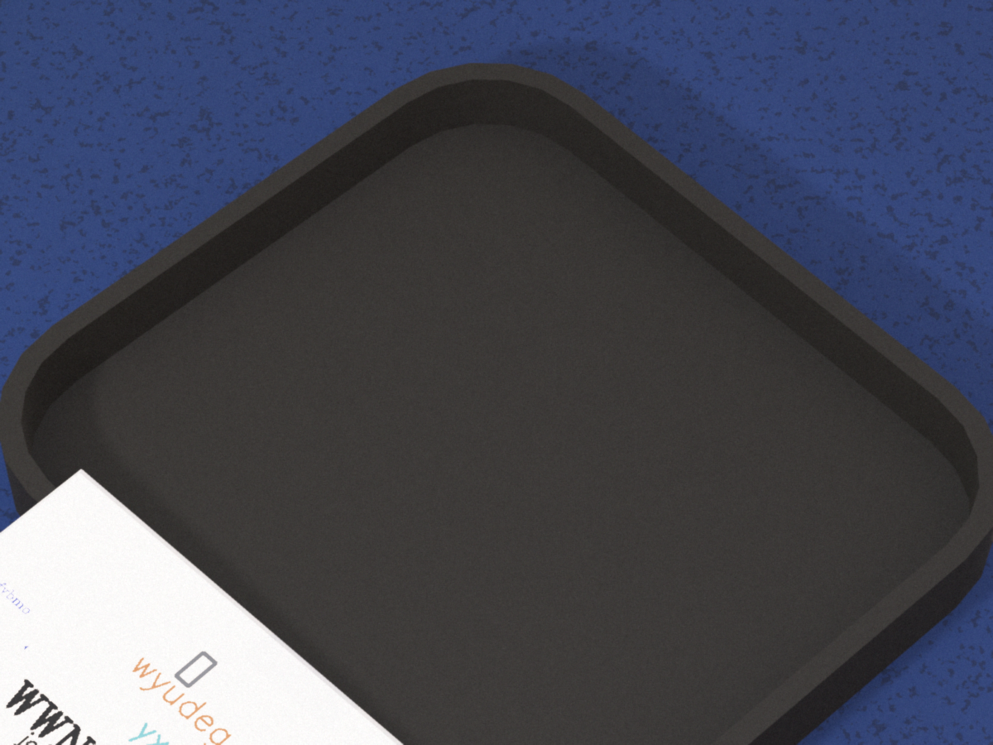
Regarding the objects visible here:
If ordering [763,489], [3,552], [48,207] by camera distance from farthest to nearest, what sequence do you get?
[48,207] > [763,489] > [3,552]

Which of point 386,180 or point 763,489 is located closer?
point 763,489

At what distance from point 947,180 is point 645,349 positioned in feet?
0.290

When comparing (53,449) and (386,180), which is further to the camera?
(386,180)

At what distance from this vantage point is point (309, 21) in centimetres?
77.8

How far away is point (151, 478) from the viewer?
69.4 cm

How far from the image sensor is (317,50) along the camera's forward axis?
2.534 ft

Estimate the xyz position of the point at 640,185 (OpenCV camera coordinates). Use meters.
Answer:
(0.033, -0.043, 0.733)

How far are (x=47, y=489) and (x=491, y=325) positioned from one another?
10.9 centimetres

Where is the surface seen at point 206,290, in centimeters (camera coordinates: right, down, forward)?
(-6.6, -1.9, 72.5)

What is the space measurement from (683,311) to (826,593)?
8.0 centimetres

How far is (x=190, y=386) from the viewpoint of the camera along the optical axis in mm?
709

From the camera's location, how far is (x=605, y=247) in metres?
0.732

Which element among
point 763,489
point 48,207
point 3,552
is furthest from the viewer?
point 48,207

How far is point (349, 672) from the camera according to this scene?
66.5 cm

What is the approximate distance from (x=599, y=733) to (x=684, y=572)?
44 mm

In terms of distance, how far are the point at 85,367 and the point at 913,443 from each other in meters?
0.183

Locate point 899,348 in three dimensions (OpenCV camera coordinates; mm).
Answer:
(87, -5, 695)

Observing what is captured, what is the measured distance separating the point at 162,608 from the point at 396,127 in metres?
0.407

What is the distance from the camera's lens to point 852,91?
30.07 inches

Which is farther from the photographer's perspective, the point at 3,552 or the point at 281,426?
the point at 281,426

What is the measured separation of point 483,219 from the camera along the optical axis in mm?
737

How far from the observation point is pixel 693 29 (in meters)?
0.776
